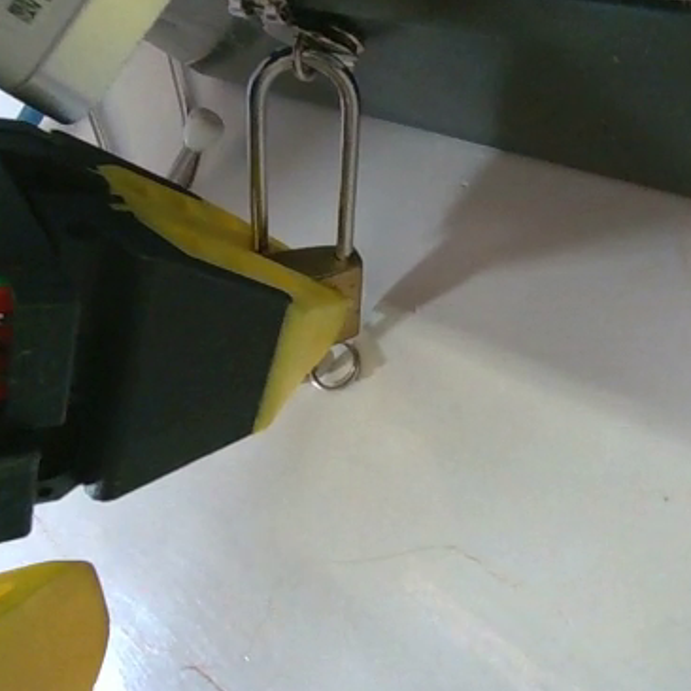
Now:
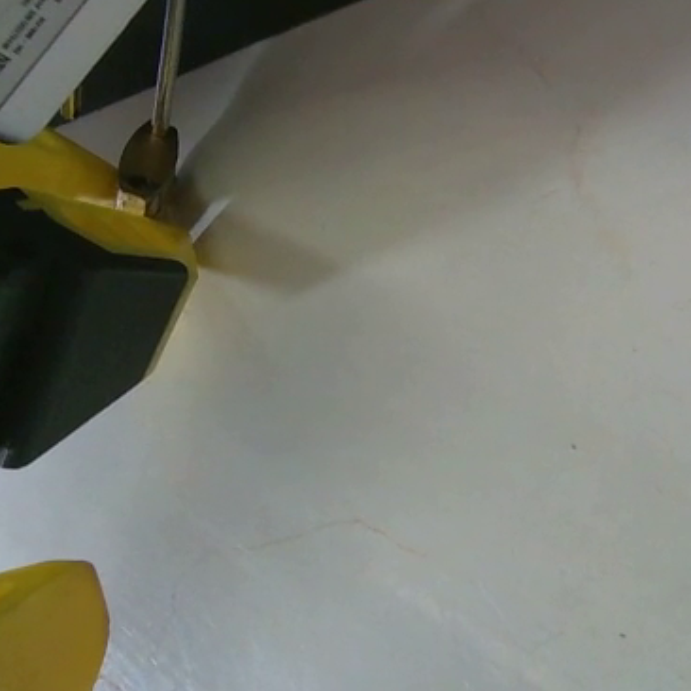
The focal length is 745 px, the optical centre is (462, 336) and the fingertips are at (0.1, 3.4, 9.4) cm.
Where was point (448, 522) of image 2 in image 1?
[540, 556]
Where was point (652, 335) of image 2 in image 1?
out of view
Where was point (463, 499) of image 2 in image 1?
[557, 537]
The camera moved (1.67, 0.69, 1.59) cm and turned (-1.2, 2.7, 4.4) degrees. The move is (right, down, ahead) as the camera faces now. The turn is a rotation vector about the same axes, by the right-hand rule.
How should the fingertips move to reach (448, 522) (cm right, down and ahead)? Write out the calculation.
Match in image 1: (540, 556)
Lens distortion: small
Without the rotation = (540, 556) rotated by (1.2, -2.7, -4.4) degrees = (520, 533)
Shift in x = 520 − 448 = 72 px
Pixels from centre = 520 − 462 = 58 px
Depth = (focal length × move right − pixels from centre × move ahead) / shift = (745 × 1.67 − 58 × 1.59) / 72 = (1244.15 − 92.22) / 72 = 1151.93 / 72 = 16.0 cm
Right of the camera = (x − centre x) × depth / focal length = (448 − 462) × 16.0 / 745 = -0.3 cm
Down from the camera = (y − centre y) × depth / focal length = (522 − 336) × 16.0 / 745 = 4.0 cm
Offset = (right, down, depth) − fingertips = (-0.3, 4.0, 16.0) − (0.1, 3.4, 9.4) = (-0.4, 0.6, 6.6) cm
Between the fingers? no
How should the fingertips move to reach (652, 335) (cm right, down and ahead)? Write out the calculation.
Match in image 1: out of view, so can't triangulate
Depth ≈ 14.2 cm
Right of the camera = (x − centre x) × depth / focal length = (652 − 462) × 14.2 / 745 = 3.6 cm
Down from the camera = (y − centre y) × depth / focal length = (335 − 336) × 14.2 / 745 = 0.0 cm
Offset = (right, down, depth) − fingertips = (3.6, 0.0, 14.2) − (0.1, 3.4, 9.4) = (3.5, -3.4, 4.8) cm
Between the fingers? no
